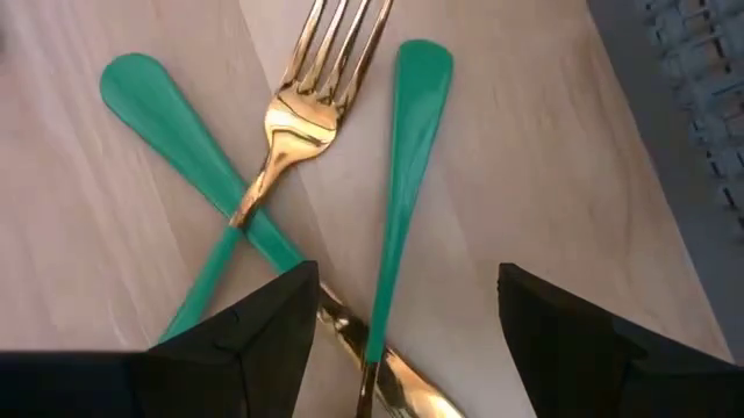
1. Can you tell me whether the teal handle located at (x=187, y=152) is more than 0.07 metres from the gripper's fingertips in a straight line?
yes
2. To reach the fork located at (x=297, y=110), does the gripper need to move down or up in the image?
up
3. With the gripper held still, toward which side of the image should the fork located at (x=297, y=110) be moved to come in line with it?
right
